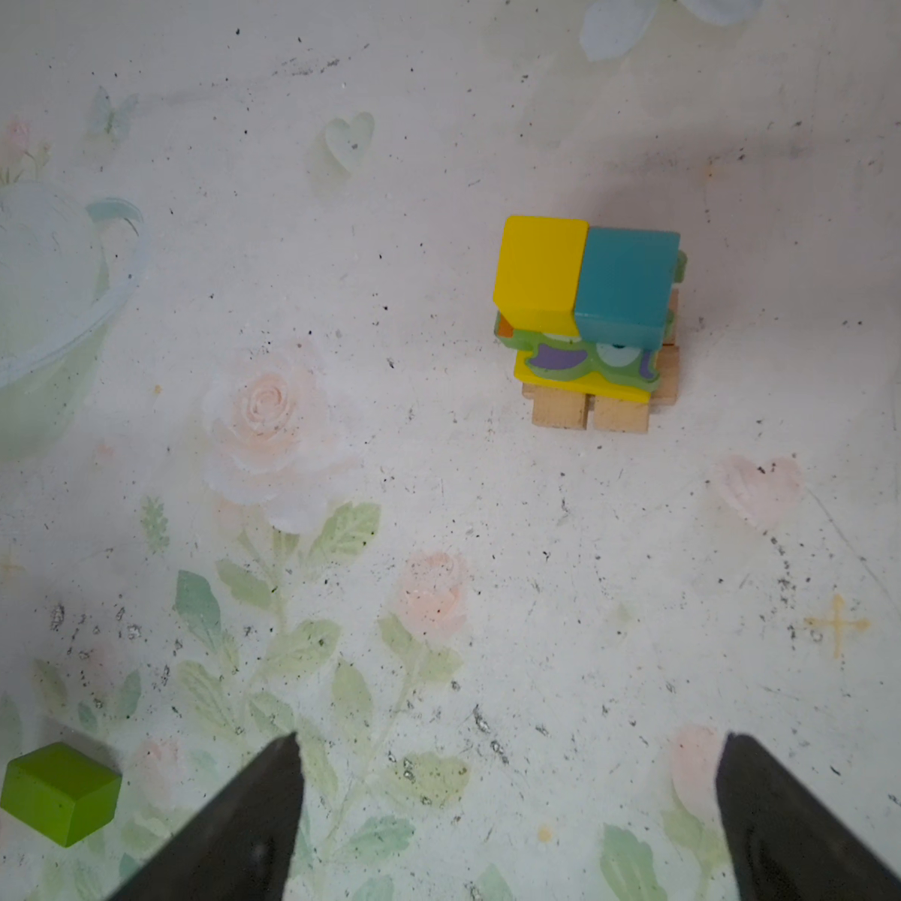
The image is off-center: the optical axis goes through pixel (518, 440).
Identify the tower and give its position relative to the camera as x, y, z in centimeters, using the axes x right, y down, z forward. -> (2.7, -5.2, 17.1)
